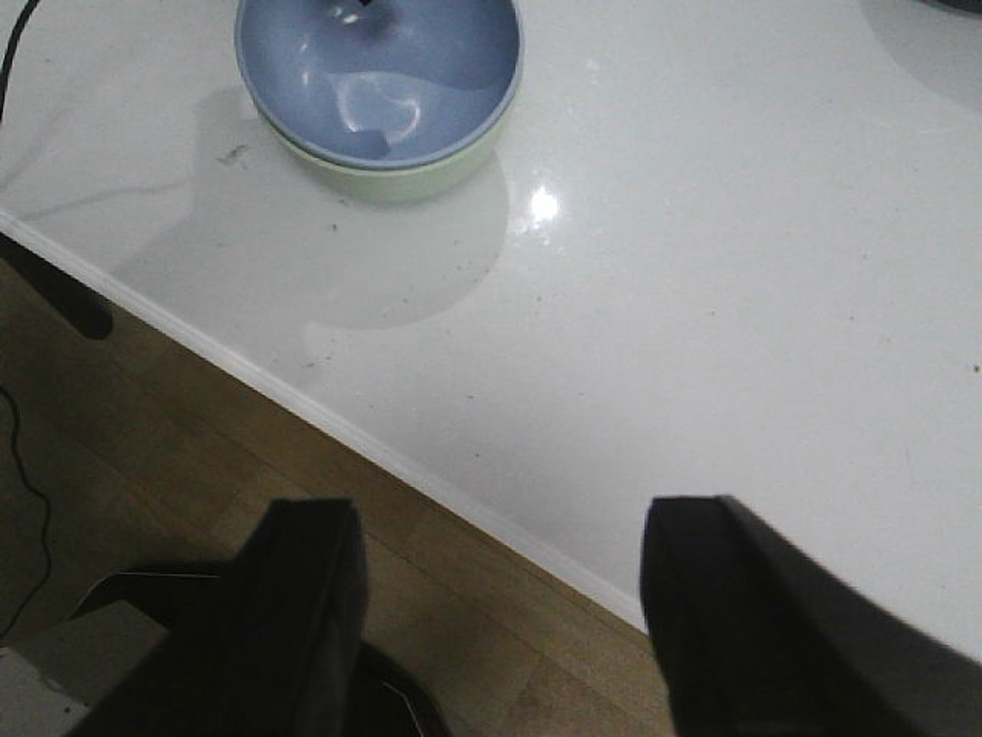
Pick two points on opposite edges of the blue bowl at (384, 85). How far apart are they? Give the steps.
Physical size ≈ 12.7 cm
Edge pixels: (246, 85), (516, 85)
Size in the image = 516 − 246 = 270 px
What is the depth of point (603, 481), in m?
0.353
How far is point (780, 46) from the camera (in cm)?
45.8
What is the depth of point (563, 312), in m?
0.387
